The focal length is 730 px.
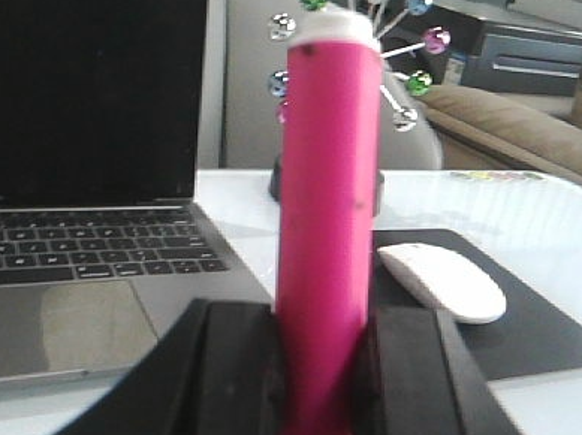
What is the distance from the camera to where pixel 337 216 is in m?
0.11

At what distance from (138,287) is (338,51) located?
0.37 m

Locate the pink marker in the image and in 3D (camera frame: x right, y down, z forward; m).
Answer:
(328, 198), at (0.006, -0.003, 0.108)

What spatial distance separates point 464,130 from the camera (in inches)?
61.34

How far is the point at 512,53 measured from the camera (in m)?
1.87

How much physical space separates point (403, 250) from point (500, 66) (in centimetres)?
145.3

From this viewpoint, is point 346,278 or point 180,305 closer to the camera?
point 346,278

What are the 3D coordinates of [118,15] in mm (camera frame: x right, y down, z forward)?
(-124, -146, 535)

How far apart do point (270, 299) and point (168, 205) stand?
148mm

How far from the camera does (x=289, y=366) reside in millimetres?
112

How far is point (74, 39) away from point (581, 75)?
141.9 centimetres

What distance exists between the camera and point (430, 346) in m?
0.10

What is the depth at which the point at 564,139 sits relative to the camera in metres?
1.39

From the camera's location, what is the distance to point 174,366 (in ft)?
0.31

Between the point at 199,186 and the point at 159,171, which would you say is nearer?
the point at 159,171

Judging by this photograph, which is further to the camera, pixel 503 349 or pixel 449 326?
pixel 503 349

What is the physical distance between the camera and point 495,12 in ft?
6.85

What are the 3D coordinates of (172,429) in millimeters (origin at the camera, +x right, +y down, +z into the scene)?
(-13, 23, 82)
